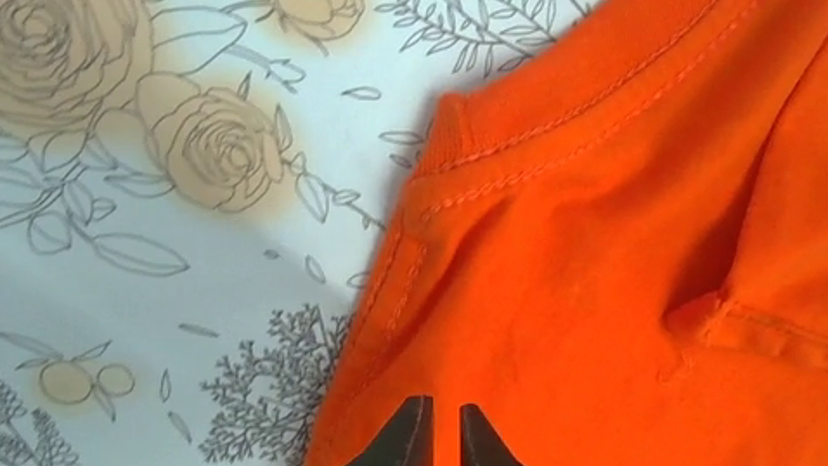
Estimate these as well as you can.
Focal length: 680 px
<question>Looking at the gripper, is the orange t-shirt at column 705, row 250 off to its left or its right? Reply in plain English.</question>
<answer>Pretty sure it's right.</answer>
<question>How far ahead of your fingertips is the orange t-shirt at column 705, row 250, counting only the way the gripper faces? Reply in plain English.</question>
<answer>Roughly 2.3 inches.</answer>
